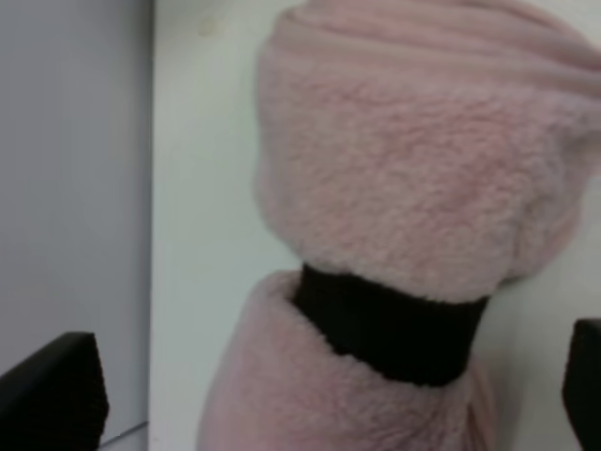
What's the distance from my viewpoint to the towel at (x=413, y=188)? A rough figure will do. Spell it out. eleven centimetres
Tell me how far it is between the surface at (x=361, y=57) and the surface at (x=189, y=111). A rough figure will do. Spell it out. fifteen centimetres
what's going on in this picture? a fluffy pink cloth cinched with a black band is lying on a pale surface, with dark gripper tips at the lower edges.
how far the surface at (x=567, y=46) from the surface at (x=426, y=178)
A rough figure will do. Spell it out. four centimetres
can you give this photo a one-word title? bundled
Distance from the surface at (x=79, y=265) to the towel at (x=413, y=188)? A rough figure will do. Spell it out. twenty centimetres
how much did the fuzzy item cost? the photo can't tell me what it cost.
